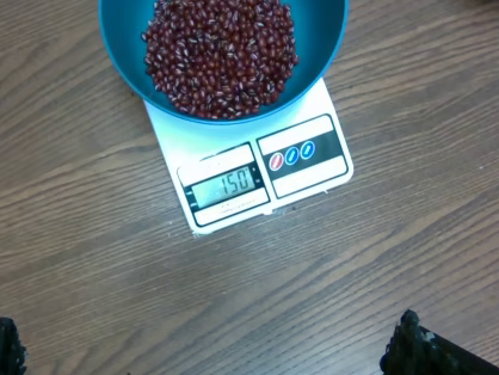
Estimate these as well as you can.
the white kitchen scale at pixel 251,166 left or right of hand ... Right.
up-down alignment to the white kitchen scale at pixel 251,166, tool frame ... 0.05 metres down.
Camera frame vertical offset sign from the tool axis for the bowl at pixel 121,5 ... Up.
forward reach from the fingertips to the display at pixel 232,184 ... 0.24 metres.
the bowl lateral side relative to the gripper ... Left.
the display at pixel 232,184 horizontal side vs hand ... Right.
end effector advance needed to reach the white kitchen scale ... 0.25 metres.
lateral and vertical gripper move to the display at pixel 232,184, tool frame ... 0.02 metres right, 0.06 metres down.
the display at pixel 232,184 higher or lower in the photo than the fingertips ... Higher.
